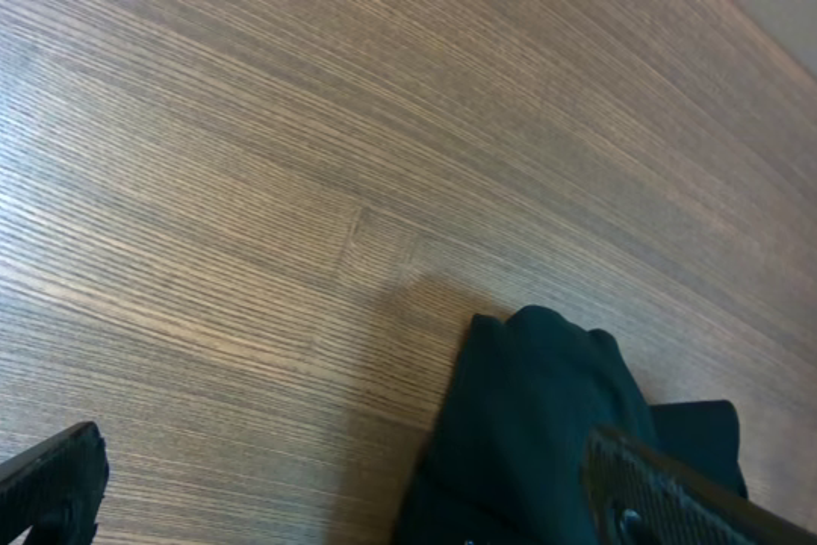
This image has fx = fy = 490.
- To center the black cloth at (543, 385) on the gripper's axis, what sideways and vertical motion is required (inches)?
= 3.9 to the right, 3.4 down
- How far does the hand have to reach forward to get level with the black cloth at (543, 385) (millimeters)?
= 126
